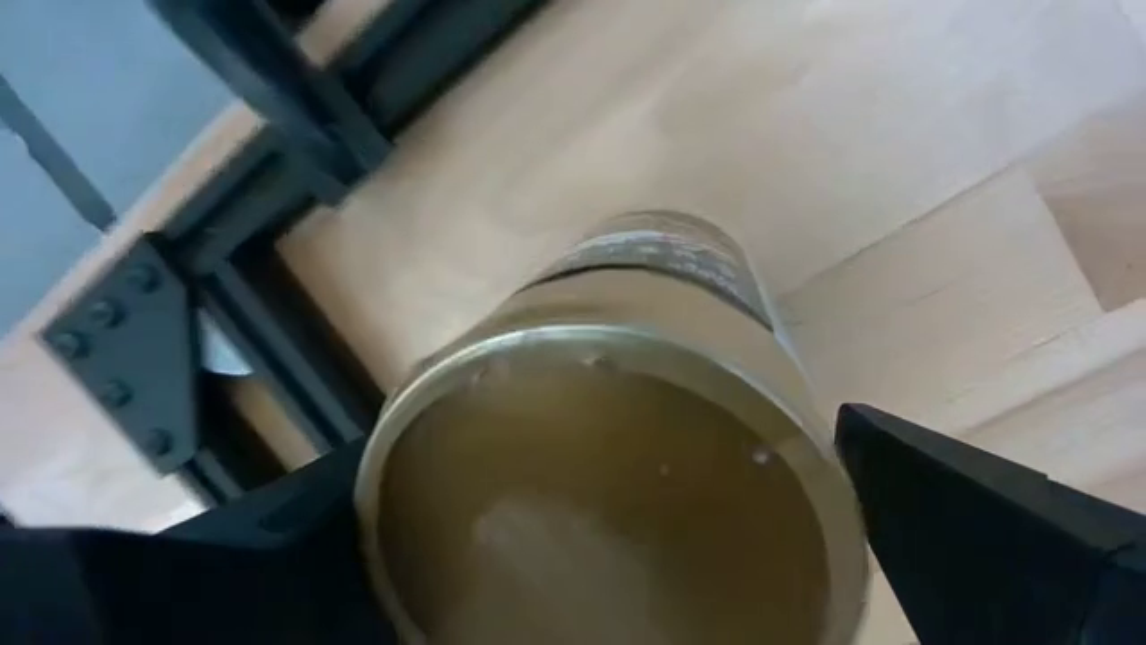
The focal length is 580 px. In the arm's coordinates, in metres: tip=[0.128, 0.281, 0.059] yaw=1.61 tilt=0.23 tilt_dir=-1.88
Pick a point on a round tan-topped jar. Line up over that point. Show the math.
Round tan-topped jar: at (609, 484)
Going straight down, the gripper lands at: (631, 429)
Gap right in the picture ≈ 0.002 m
Gap up in the picture ≈ 0.010 m (measured in the arm's xy plane; from this camera angle, the point appears below the landing spot)
Picture right, in the arm's axes = (cos(yaw), sin(yaw)) = (cos(1.61), sin(1.61)) = (-0.039, 0.999)
Picture up, in the arm's axes = (-sin(yaw), cos(yaw)) = (-0.999, -0.039)
Move = gap right × picture right + gap up × picture up = 0.002 × (-0.039, 0.999) + 0.010 × (-0.999, -0.039) = (-0.010, 0.002) m
Target = tip + move = (0.128, 0.281) + (-0.010, 0.002) = (0.118, 0.283) m
Distance to move = √((-0.010)² + 0.002²) = 0.010 m
Lined up already (within 0.02 m)? 0.010 < 0.02, so yes
